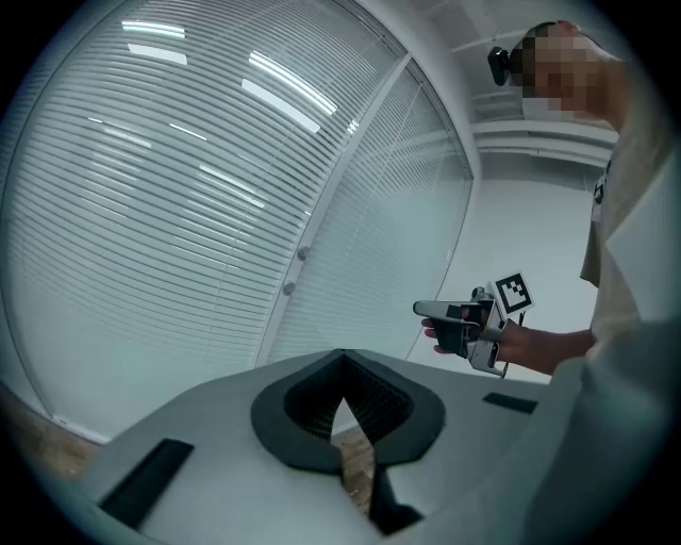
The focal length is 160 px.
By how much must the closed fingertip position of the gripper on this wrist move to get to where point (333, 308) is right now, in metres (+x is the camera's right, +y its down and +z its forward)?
(-0.034, 0.072, 0.451)

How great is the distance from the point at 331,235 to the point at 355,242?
100 millimetres

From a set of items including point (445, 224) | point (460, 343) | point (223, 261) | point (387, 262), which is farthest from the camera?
point (445, 224)

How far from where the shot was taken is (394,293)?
75.4cm

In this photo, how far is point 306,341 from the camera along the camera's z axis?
0.530 metres

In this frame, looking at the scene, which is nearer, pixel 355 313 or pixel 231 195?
pixel 231 195

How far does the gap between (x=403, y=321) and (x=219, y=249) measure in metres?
0.943

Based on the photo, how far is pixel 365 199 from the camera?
0.517 metres

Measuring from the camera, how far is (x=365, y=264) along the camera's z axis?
59.4 cm

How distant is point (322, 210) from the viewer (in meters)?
0.437

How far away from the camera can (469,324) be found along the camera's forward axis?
0.690 ft

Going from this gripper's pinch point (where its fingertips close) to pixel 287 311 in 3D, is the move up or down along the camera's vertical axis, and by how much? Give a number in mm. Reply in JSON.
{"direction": "down", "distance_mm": 63}

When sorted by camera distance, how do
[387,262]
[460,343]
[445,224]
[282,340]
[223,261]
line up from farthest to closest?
[445,224] → [387,262] → [282,340] → [223,261] → [460,343]

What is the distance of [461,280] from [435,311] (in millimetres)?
1161

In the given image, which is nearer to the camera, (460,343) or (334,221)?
(460,343)

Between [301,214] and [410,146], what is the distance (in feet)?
1.969

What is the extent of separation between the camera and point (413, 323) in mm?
986

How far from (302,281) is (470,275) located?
4.207 ft

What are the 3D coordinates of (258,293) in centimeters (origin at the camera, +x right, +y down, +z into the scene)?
(-22.2, 5.5, 40.1)

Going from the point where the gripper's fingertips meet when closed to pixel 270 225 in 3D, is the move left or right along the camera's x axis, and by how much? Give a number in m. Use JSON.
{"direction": "left", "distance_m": 0.187}

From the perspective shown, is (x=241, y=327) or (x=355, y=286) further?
(x=355, y=286)

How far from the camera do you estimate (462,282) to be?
108.1 cm

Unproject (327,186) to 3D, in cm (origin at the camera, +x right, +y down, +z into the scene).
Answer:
(-3.9, -24.6, 42.5)

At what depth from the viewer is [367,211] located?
53.6 centimetres

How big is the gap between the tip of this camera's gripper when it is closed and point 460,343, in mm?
247

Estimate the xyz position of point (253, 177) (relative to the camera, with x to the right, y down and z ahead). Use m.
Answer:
(-0.204, -0.225, 0.318)

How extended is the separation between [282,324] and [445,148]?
127.5 centimetres
